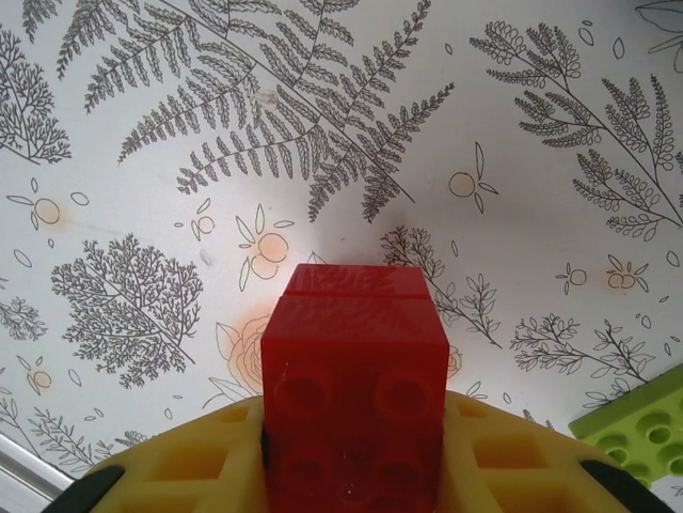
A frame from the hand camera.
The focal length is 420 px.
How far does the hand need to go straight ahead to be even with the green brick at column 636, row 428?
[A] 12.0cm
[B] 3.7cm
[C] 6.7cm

B

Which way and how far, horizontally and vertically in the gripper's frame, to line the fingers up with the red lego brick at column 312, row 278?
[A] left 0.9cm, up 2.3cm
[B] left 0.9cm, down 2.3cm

A

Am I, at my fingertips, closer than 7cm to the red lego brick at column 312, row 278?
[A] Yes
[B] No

A

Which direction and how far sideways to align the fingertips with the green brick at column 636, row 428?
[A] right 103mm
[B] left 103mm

A

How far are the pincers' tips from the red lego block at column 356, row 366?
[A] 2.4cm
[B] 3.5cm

A

